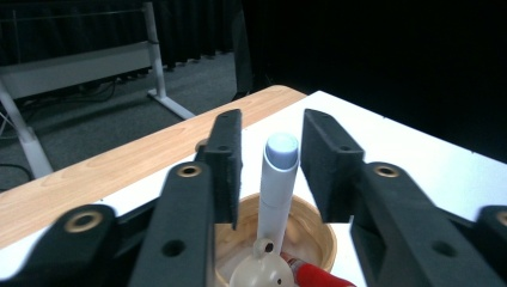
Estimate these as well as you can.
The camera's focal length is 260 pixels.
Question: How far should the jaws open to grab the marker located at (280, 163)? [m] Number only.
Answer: 0.011

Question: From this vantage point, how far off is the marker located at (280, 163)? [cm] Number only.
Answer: 8.0

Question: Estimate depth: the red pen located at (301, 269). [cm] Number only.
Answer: 11.4

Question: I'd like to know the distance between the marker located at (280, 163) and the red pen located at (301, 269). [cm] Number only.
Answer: 6.2

